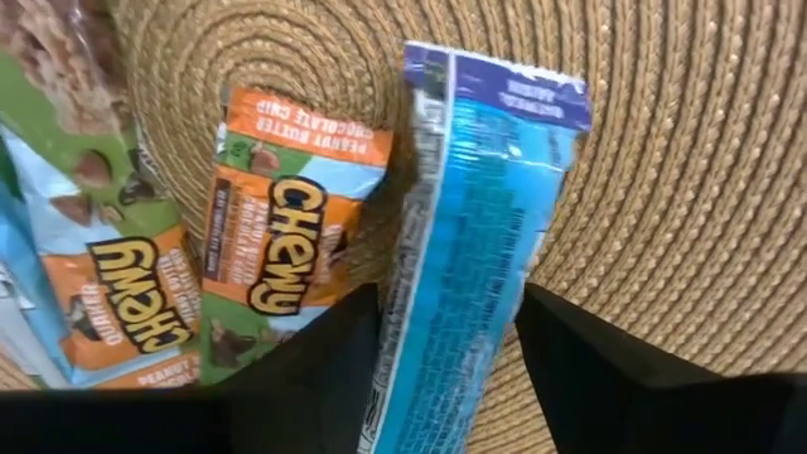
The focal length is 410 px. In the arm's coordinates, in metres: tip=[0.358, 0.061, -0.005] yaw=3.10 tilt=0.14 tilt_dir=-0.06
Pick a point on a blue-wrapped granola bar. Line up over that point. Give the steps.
Blue-wrapped granola bar: at (467, 240)
Spot straight below the gripper: (447, 298)
Gap right in the image ≈ 0.004 m
Gap up in the image ≈ 0.025 m
Image right, in the arm's axes = (cos(yaw), sin(yaw)) = (cos(3.10), sin(3.10)) = (-0.999, 0.042)
Image up, in the arm's axes = (-sin(yaw), cos(yaw)) = (-0.042, -0.999)
Move = gap right × image right + gap up × image up = 0.004 × (-0.999, 0.042) + 0.025 × (-0.042, -0.999) = (-0.005, -0.025) m
New position = tip + move = (0.358, 0.061) + (-0.005, -0.025) = (0.353, 0.036) m
Length of the move = √((-0.005)² + (-0.025)²) = 0.025 m
Lined up before the move (within 0.02 m)? 0.025 ≥ 0.02, so no
